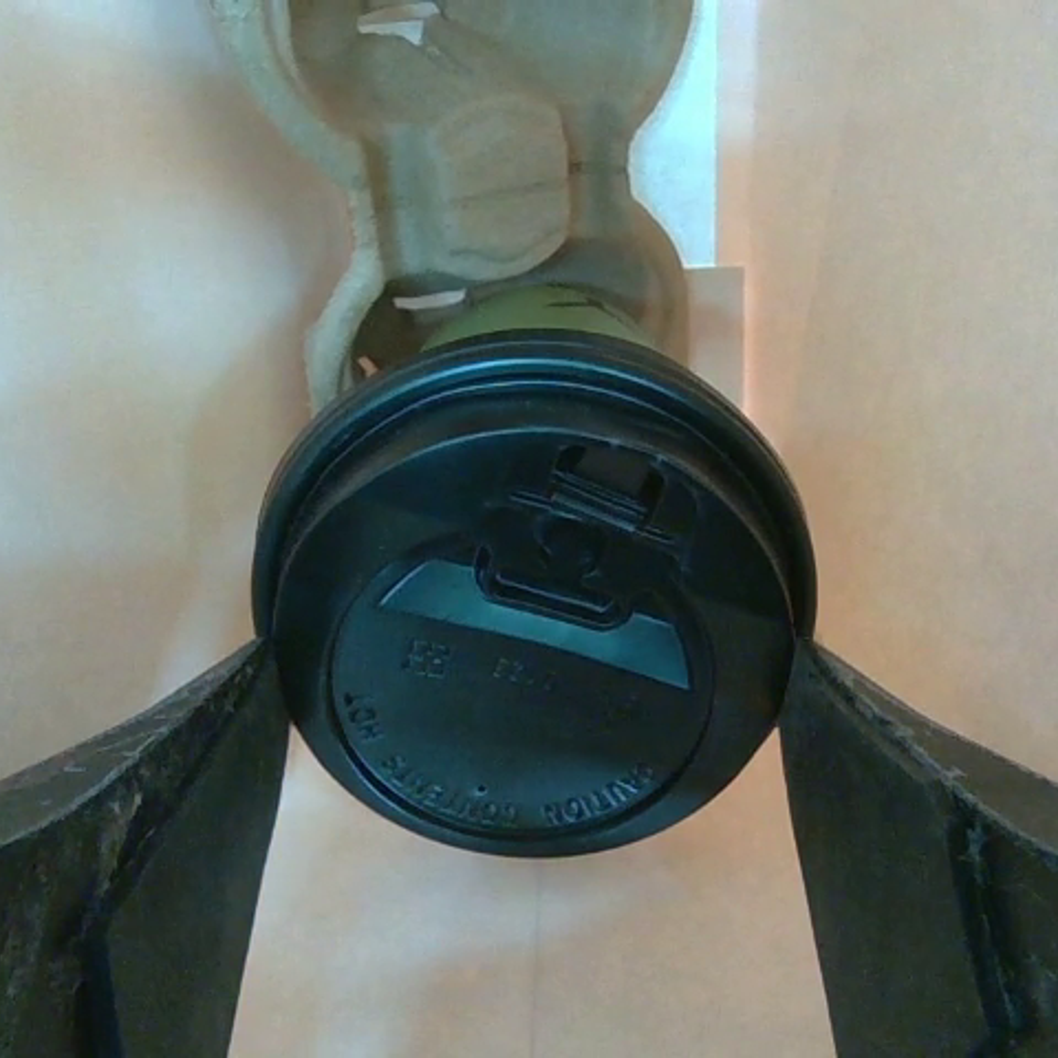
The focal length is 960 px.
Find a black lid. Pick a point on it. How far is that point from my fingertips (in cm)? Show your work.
Where the fingertips would meet: at (539, 667), depth ≈ 14.9 cm
Black lid: at (534, 583), depth ≈ 12.9 cm
Forward = object depth - fingertip depth = 12.9 - 14.9 = -2.0 cm
Right of the fingertips ≈ 0.0 cm
Down from the fingertips ≈ -1.4 cm
Distance = √(forward² + right² + down²) = √((-2.0)² + 0.0² + (-1.4)²) = 2.4 cm
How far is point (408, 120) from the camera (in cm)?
20.3
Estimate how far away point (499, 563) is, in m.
0.13
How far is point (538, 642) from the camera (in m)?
0.13
